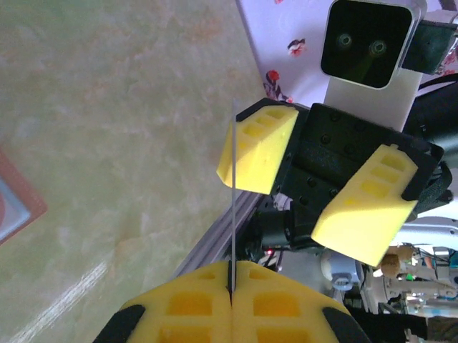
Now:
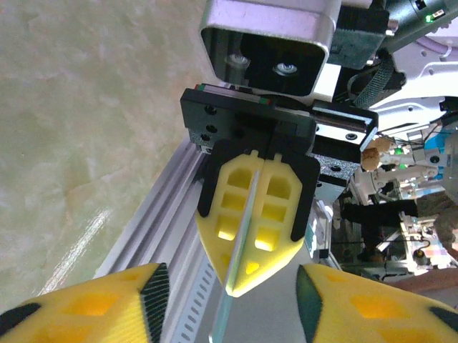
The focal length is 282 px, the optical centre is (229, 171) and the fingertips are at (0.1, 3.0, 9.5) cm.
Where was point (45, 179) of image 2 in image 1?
[103, 226]
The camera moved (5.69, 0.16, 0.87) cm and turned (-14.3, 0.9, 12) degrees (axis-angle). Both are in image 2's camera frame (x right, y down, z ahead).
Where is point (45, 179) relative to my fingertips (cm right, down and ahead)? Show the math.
In image 1: (103, 226)
Lens distortion: small
With the camera's turn undone = (103, 226) rotated by (14.3, -0.9, -12) degrees = (108, 180)
Parallax in x = 108 − 45 = 63 px
Pixels from centre = 108 − 229 = -121 px
Depth = (focal length × move right − pixels from centre × move ahead) / parallax = (282 × 5.69 − (-121) × 0.87) / 63 = (1604.58 − (-105.27)) / 63 = 1709.85 / 63 = 27.1 cm
Right of the camera ≈ -17.9 cm
Down from the camera ≈ 0.8 cm
From the fingertips = (right, down, depth) − fingertips = (-17.9, 0.8, 27.1) − (0.1, 3.0, 9.5) = (-18.0, -2.2, 17.6) cm
Between the fingers? no
